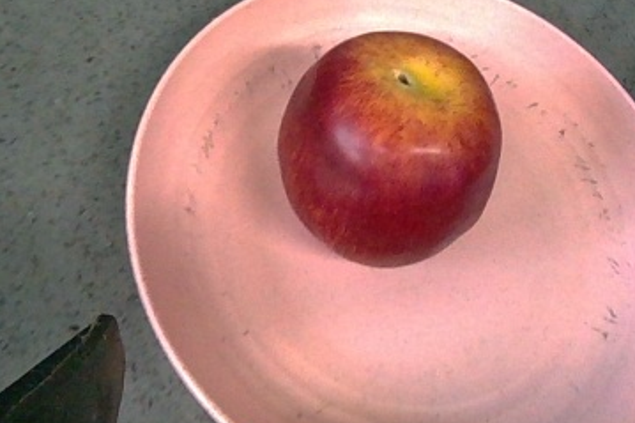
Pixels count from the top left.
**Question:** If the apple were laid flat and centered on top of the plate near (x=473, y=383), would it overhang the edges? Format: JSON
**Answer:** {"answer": "no"}

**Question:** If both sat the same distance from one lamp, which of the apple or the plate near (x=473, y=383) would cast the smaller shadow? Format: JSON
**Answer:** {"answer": "the apple"}

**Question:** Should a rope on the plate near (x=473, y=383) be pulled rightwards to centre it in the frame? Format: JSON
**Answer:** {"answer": "no"}

